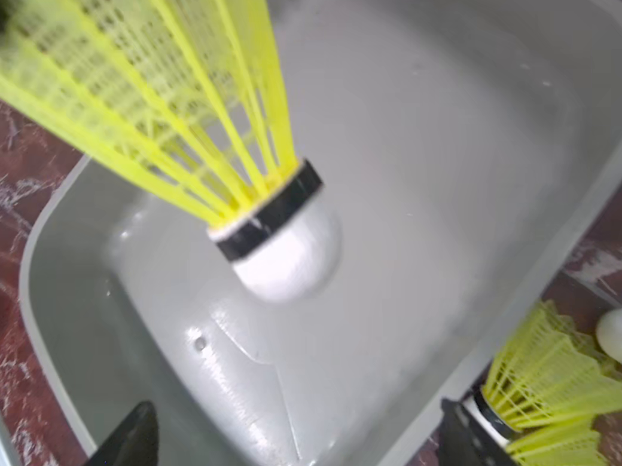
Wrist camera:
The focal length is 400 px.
Query: Is the arm lined up on the neon yellow shuttlecock at [131, 54], give or take 0.05 metres?
Result: No.
